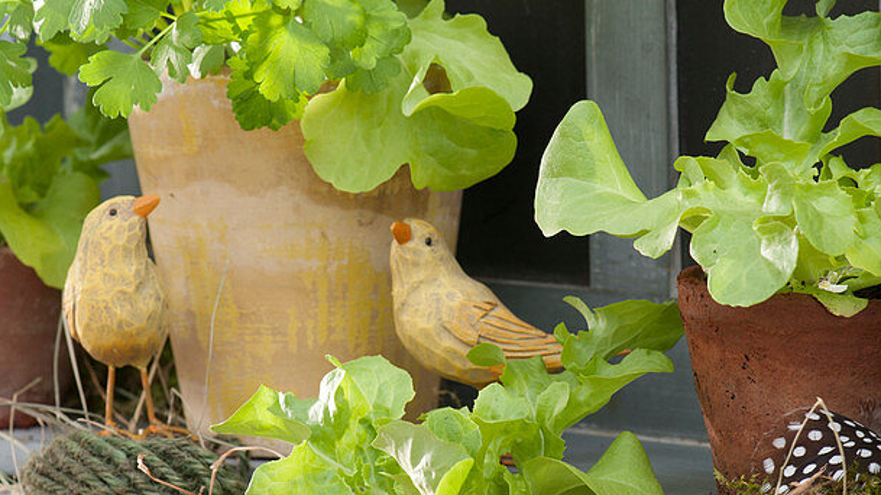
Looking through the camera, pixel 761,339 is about 90.6 cm away.
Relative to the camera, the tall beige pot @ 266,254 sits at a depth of 99.5 cm.
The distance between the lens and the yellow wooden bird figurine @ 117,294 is 99.1 cm.
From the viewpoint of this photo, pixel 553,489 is 92.9 cm away.
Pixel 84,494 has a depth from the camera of 96.0 cm.
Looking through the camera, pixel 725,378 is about 91.9 cm away.
